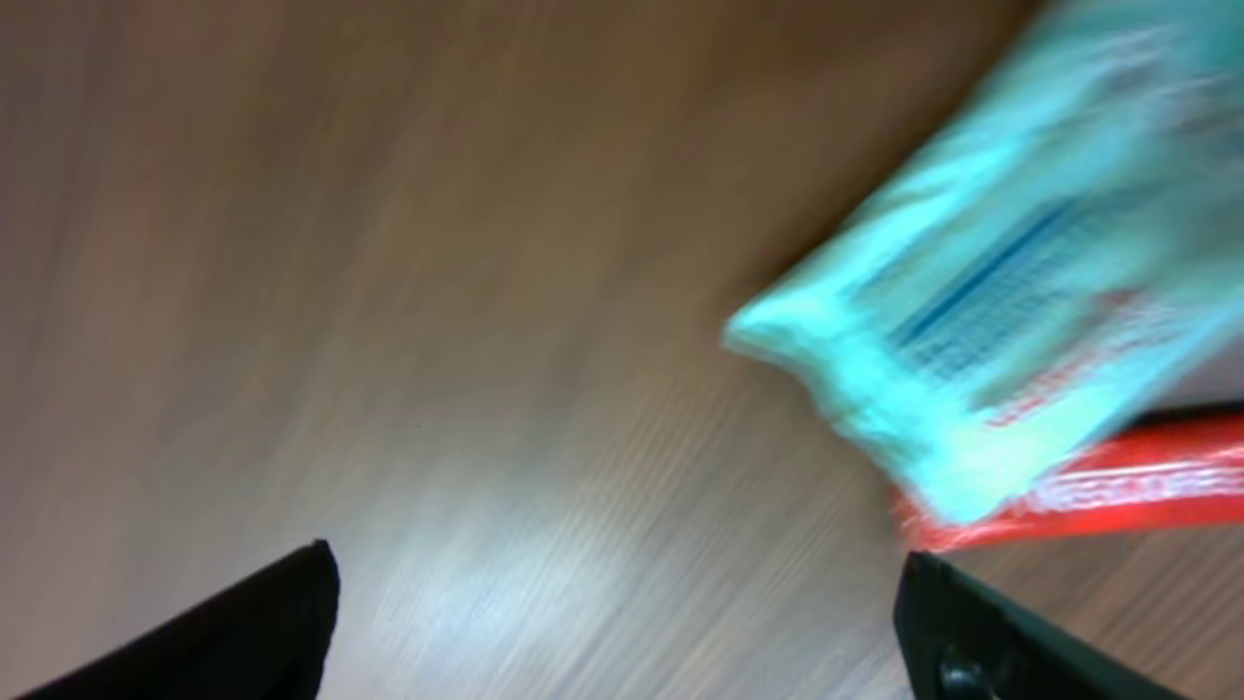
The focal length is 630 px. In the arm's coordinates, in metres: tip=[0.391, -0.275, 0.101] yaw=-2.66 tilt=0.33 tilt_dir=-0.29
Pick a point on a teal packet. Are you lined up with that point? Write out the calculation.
Teal packet: at (1011, 273)
Going straight down, the gripper lands at: (700, 391)
Error right in the image ≈ 0.079 m
Error up in the image ≈ 0.040 m
Image right, in the arm's axes = (cos(yaw), sin(yaw)) = (cos(-2.66), sin(-2.66)) = (-0.886, -0.463)
Image up, in the arm's axes = (-sin(yaw), cos(yaw)) = (0.463, -0.886)
Move = error right · image right + error up · image up = 0.079 · (-0.886, -0.463) + 0.040 · (0.463, -0.886) = (-0.051, -0.072) m
Target = tip + move = (0.391, -0.275) + (-0.051, -0.072) = (0.340, -0.347) m
Length of the move = √((-0.051)² + (-0.072)²) = 0.088 m
Lined up (within 0.02 m)? 0.088 ≥ 0.02, so no
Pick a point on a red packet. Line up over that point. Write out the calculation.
Red packet: at (1116, 477)
Going straight down, the gripper lands at: (700, 391)
Error right in the image ≈ 0.111 m
Error up in the image ≈ -0.013 m
Image right, in the arm's axes = (cos(yaw), sin(yaw)) = (cos(-2.66), sin(-2.66)) = (-0.886, -0.463)
Image up, in the arm's axes = (-sin(yaw), cos(yaw)) = (0.463, -0.886)
Move = error right · image right + error up · image up = 0.111 · (-0.886, -0.463) + (-0.013) · (0.463, -0.886) = (-0.104, -0.040) m
Target = tip + move = (0.391, -0.275) + (-0.104, -0.040) = (0.287, -0.315) m
Length of the move = √((-0.104)² + (-0.040)²) = 0.111 m
Already lined up (within 0.02 m)? 0.111 ≥ 0.02, so no
